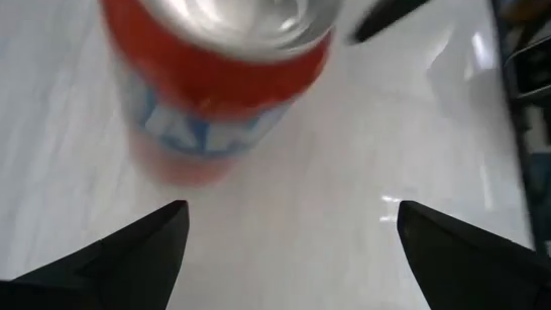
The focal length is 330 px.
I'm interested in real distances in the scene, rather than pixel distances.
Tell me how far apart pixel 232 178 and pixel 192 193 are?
25 millimetres

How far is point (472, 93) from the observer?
0.935 feet

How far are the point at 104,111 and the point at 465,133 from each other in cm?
26.4

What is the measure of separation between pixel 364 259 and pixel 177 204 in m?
0.145

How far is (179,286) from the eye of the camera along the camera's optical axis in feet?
0.530

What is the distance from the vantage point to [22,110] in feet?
0.518

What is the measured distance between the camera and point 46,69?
168 mm

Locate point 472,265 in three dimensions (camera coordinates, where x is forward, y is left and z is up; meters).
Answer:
(0.075, -0.044, -0.025)

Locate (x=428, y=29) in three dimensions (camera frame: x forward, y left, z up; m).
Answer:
(0.287, -0.132, 0.108)

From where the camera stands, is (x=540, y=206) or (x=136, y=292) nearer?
(x=136, y=292)

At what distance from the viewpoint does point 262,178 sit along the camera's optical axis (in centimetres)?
19.5

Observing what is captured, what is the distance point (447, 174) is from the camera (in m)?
0.250

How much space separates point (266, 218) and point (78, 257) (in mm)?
131

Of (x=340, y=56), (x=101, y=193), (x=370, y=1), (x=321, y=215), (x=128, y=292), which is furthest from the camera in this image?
(x=370, y=1)

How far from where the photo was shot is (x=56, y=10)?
17.8cm

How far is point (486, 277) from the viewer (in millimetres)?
71

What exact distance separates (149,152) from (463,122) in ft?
0.796

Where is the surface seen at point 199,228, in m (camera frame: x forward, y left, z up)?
(0.174, 0.041, -0.040)

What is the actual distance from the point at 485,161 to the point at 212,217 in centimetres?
22.5

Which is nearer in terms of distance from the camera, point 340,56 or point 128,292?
point 128,292

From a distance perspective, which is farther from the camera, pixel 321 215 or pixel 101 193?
pixel 321 215

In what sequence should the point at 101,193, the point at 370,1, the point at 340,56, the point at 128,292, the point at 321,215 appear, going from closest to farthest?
the point at 128,292, the point at 101,193, the point at 321,215, the point at 340,56, the point at 370,1

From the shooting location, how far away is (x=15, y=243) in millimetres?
141
